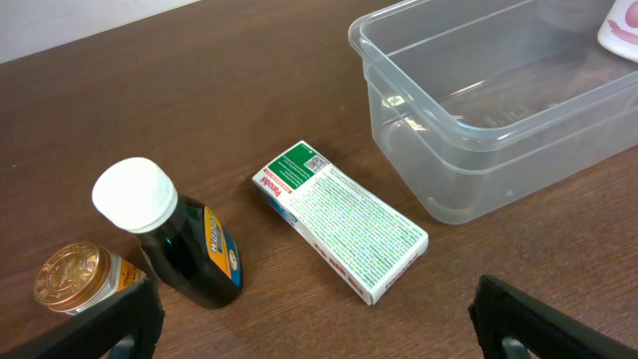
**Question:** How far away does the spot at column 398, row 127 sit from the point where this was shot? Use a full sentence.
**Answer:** In this image, the depth of the spot at column 398, row 127 is roughly 0.224 m.

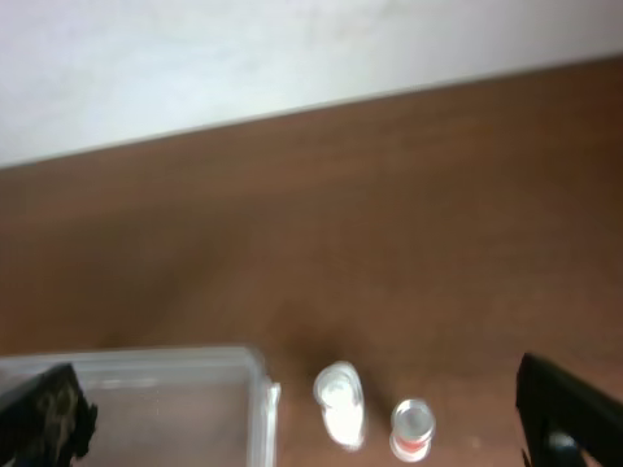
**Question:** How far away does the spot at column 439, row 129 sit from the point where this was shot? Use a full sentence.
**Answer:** In this image, the depth of the spot at column 439, row 129 is roughly 0.597 m.

